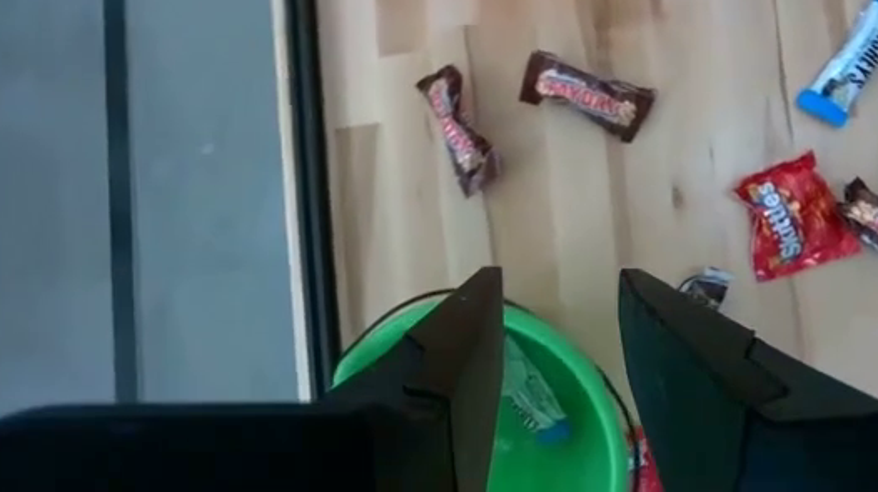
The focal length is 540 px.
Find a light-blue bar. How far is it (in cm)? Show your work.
Location: (534, 402)
Edges: (510, 405), (545, 378)
Apparent size = sqrt((545 - 510)^2 + (405 - 378)^2) = 44 px
Actual size: about 3.1 cm
Distance from the camera = focal length * actual size / apparent size = 540 * 3.1 / 44 = 38.0 cm
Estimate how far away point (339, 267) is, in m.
0.447
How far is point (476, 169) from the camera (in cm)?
40.9
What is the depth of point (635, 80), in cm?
40.5
